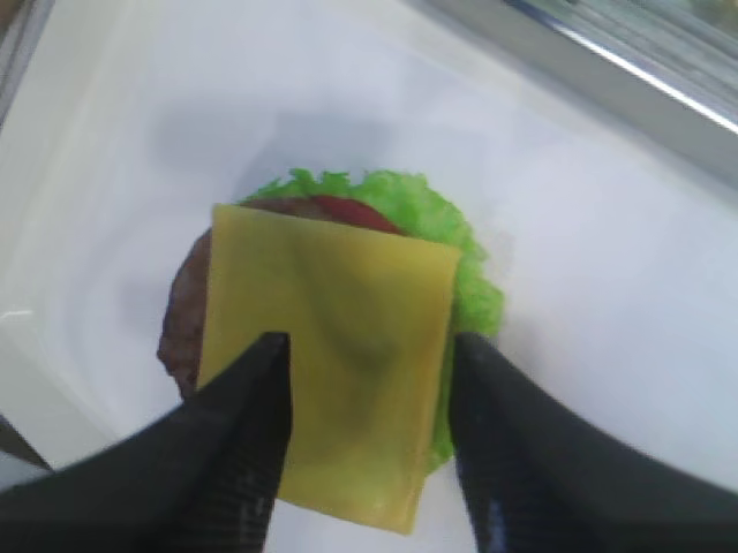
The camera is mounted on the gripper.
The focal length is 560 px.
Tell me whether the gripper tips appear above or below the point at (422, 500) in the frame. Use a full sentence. In the frame, the gripper tips are above the point at (422, 500).
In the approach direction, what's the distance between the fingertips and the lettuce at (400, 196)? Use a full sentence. Along the gripper's pointing direction, the lettuce at (400, 196) lies ahead of the fingertips by 81 mm.
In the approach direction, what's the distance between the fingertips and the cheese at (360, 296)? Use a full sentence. Along the gripper's pointing direction, the cheese at (360, 296) lies ahead of the fingertips by 53 mm.
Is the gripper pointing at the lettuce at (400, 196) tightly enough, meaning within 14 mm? No.
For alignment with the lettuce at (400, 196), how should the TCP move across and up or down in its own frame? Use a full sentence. To center the lettuce at (400, 196) on the tool axis, the gripper moves 10 mm right and 25 mm up.
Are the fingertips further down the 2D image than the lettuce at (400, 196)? Yes.
